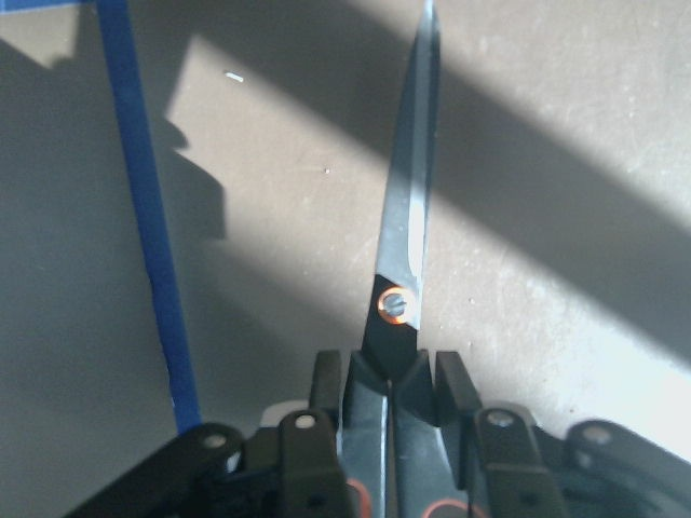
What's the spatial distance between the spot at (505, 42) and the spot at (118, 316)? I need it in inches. 6.1
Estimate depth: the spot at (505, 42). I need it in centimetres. 14.6
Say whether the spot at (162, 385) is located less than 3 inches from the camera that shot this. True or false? false
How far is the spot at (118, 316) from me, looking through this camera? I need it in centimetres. 17.6
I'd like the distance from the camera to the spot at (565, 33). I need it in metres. 0.145
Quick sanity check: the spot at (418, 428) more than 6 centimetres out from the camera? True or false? true
